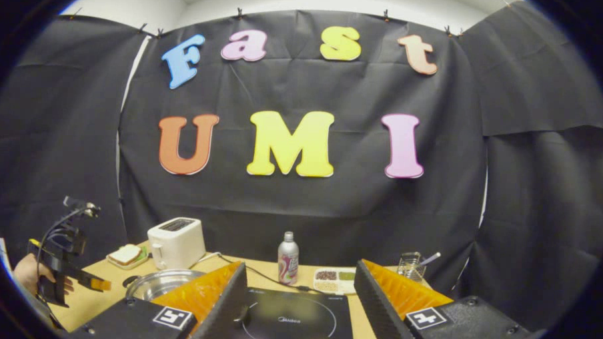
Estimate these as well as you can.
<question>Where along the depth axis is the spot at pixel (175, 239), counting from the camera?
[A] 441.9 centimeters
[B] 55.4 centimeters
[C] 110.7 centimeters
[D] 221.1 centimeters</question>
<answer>[B] 55.4 centimeters</answer>
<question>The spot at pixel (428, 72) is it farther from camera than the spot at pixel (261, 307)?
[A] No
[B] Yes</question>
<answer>[B] Yes</answer>
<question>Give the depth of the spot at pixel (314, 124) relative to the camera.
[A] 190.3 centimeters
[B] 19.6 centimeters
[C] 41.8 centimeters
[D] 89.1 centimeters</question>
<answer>[D] 89.1 centimeters</answer>
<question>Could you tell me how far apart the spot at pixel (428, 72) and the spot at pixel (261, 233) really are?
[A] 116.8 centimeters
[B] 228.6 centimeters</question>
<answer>[A] 116.8 centimeters</answer>
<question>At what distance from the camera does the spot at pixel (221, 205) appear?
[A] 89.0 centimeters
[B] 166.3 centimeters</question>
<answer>[A] 89.0 centimeters</answer>
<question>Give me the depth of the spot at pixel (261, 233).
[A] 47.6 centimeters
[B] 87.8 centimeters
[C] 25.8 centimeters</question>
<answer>[B] 87.8 centimeters</answer>
